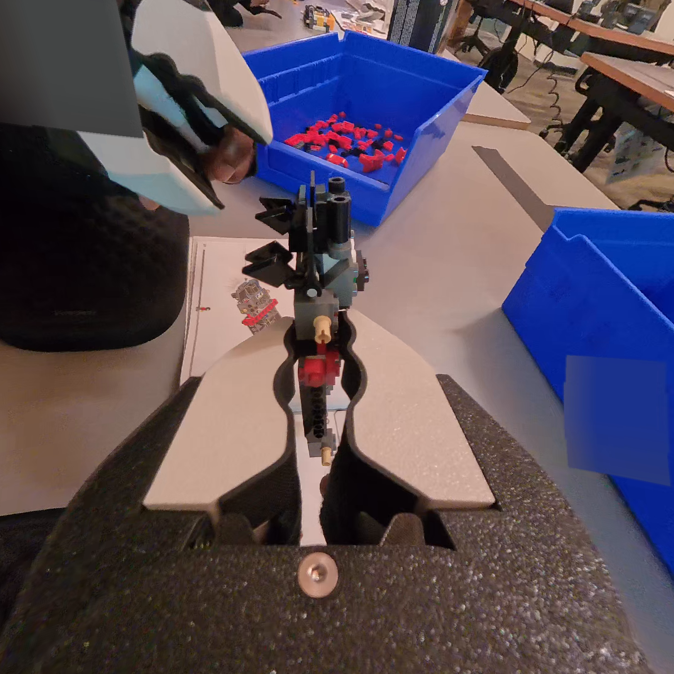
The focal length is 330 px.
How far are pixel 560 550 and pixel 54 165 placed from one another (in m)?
0.35

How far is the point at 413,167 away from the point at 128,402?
1.113ft

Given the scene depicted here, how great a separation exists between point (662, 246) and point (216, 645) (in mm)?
444

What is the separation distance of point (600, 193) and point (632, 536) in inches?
22.05

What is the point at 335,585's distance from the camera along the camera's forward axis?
1.89 inches

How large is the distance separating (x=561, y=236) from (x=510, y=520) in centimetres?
27.2

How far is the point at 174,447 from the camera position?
7.2 cm

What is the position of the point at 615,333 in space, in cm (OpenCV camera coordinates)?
(18.6, -0.2, 23.2)

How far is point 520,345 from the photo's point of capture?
1.043 feet

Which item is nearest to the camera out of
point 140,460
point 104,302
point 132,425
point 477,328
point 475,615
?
point 475,615

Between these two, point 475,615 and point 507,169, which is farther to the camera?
point 507,169

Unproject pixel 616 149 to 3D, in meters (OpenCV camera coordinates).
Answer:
(1.761, -1.180, 2.218)

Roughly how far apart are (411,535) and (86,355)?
0.25 meters

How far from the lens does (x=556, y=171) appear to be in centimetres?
59.9

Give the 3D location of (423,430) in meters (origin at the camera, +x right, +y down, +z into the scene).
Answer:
(0.020, 0.022, 0.078)

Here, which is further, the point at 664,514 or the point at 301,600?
the point at 664,514

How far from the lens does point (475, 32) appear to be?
3926mm

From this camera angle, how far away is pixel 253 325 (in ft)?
0.87

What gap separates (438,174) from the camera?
50.3 centimetres

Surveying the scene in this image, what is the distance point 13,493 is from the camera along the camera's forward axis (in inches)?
6.64

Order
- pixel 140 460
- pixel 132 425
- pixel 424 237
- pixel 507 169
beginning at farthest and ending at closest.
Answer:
pixel 507 169
pixel 424 237
pixel 132 425
pixel 140 460

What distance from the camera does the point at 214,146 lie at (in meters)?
0.18

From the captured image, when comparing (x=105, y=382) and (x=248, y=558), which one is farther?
(x=105, y=382)
